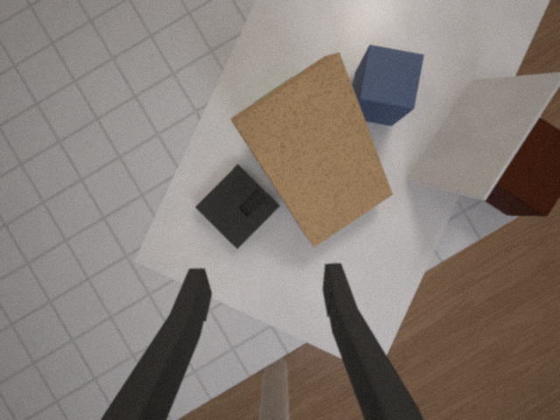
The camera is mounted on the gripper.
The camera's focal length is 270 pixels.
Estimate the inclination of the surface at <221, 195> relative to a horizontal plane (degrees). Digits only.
0
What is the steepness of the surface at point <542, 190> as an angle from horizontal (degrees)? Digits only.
0
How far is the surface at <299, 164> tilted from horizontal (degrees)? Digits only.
29
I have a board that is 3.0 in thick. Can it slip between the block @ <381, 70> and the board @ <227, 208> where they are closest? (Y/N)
Y
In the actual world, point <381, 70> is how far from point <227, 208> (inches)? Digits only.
9.2
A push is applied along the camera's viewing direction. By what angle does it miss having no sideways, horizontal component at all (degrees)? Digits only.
1
